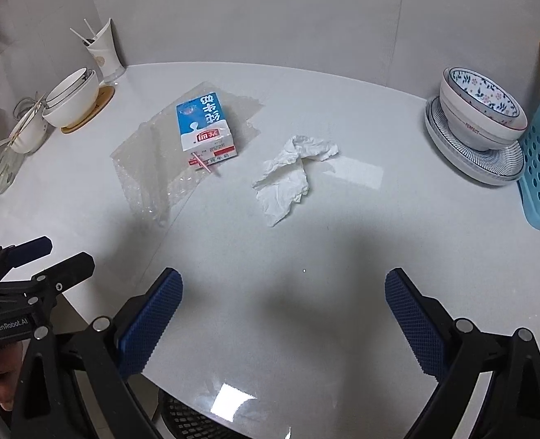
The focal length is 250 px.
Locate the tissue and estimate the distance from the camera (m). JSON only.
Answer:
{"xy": [290, 177], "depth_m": 0.278}

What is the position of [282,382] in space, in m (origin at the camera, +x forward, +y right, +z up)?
(0.198, 0.009, -0.150)

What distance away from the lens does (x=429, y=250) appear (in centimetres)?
23.6

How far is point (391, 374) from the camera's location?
185 mm

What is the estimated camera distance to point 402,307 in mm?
89

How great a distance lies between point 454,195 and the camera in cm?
26.2

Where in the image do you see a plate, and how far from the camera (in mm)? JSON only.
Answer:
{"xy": [461, 157], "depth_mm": 244}

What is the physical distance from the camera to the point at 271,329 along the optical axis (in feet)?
0.732

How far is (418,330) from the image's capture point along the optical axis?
0.074 meters

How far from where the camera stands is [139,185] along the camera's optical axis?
32.7 centimetres

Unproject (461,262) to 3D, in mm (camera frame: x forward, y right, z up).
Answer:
(222, 213, -53)

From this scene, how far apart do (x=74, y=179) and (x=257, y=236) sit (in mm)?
379

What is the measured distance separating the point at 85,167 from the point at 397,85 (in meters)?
0.594

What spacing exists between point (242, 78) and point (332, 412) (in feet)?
1.730

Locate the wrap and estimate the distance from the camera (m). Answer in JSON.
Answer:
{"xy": [149, 164], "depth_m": 0.342}

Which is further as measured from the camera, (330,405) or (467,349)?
(330,405)

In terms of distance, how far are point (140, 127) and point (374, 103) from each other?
1.329 feet

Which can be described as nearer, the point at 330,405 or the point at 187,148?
the point at 330,405

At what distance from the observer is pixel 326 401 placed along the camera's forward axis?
18.3 centimetres

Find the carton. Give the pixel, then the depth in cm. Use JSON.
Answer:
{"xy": [206, 128], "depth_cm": 30.3}

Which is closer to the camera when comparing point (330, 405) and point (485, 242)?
point (330, 405)
